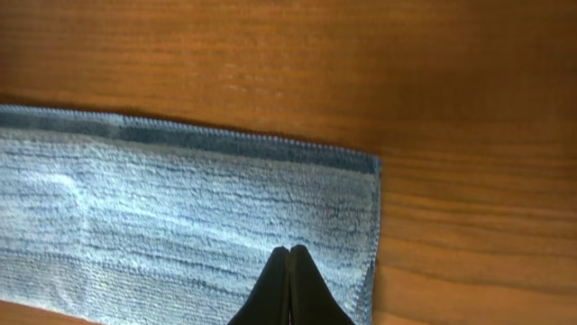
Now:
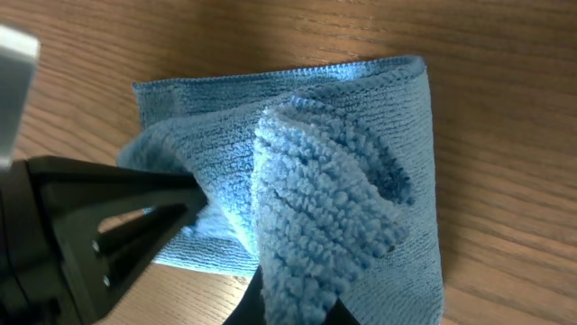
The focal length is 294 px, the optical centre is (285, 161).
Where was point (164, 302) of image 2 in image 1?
out of view
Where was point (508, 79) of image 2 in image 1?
[257, 65]
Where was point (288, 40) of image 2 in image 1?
[92, 59]
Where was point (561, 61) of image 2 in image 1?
[286, 47]
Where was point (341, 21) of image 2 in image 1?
[131, 39]
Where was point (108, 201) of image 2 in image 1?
out of view
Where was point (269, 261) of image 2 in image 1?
moved
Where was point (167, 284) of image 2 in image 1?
out of view
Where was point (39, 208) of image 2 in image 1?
out of view
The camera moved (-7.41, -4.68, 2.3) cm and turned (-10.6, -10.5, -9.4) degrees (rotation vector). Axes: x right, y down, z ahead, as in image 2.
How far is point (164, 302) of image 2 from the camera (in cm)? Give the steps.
Match in image 1: out of view, so can't triangulate
Estimated depth ≈ 21.8 cm
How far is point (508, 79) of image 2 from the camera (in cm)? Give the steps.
Match in image 1: (257, 65)
Lens distortion: small
With the camera's turn undone = (257, 65) rotated by (10.6, 10.5, 9.4) degrees = (333, 1)
Shift in x = 333 - 508 = -175 px
Pixels from centre = 333 - 285 = 48 px
Depth = (focal length × move right - pixels from centre × move ahead) / shift = (294 × (-7.41) - 48 × 2.3) / (-175) = (-2178.54 - 110.4) / (-175) = -2288.94 / (-175) = 13.1 cm
